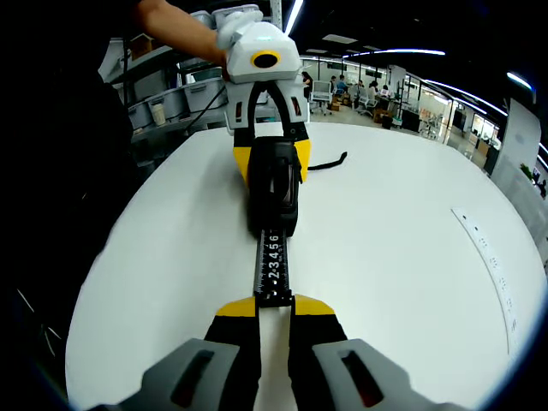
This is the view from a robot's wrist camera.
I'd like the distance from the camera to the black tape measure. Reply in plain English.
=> Depth: 5 inches.
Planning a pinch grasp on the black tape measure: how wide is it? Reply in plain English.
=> 1 inch or so.
